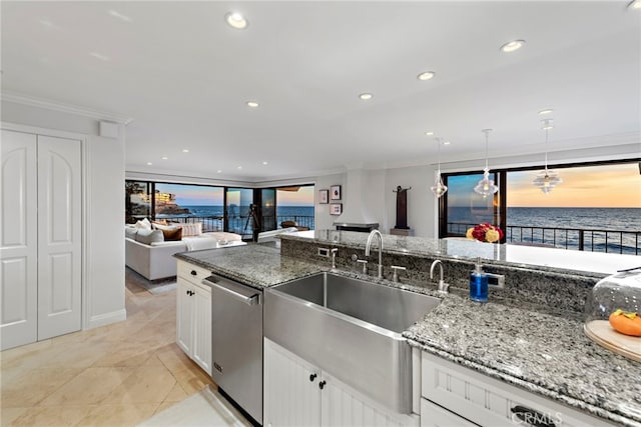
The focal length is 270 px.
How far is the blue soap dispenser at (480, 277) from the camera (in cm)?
128.0
